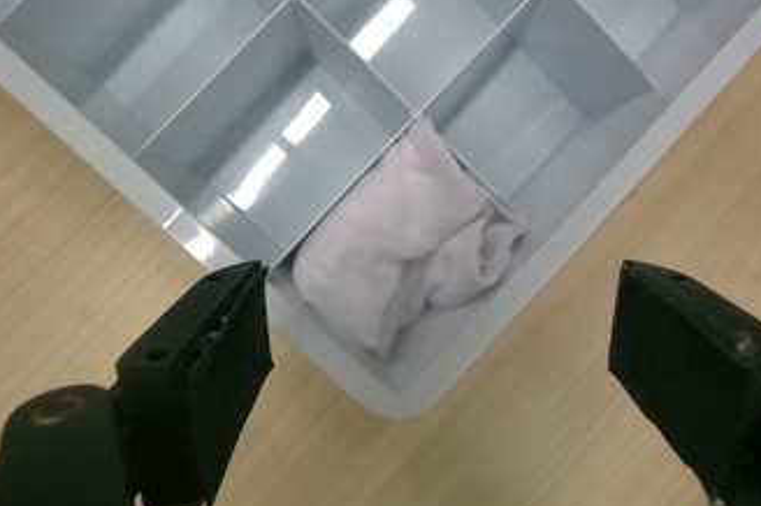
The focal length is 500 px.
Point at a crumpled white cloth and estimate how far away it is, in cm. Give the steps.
Pixel: (411, 242)
Edge pixels: (349, 193), (461, 304)
Span in the image = sqrt((461 - 349)**2 + (304 - 193)**2) = 158 px
Real span ~ 5.6 cm
Distance from the camera = focal length * real span / span in the image = 500 * 5.6 / 158 = 17.7 cm
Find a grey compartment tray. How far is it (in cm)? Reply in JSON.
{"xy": [411, 400], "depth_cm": 15.6}
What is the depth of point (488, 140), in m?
0.234
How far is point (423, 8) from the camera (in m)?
0.229
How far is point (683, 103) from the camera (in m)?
0.162
